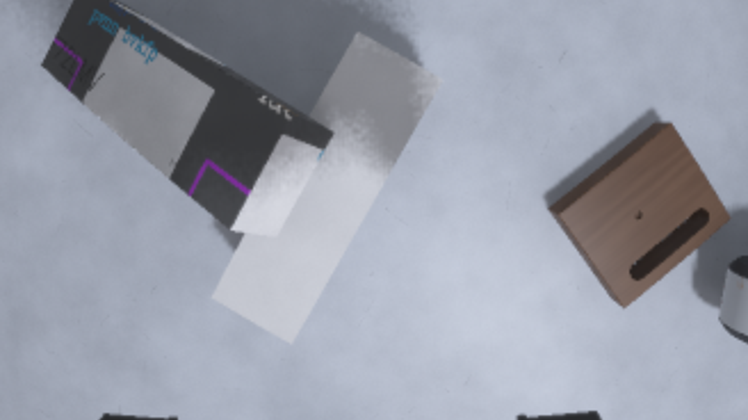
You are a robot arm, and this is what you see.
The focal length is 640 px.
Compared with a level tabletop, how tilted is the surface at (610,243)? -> 0 deg
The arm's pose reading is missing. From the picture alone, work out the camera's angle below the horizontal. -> 82 deg
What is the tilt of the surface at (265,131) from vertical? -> 64 deg
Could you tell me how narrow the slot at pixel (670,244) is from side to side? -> 1.0 centimetres
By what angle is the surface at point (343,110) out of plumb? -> 90 deg
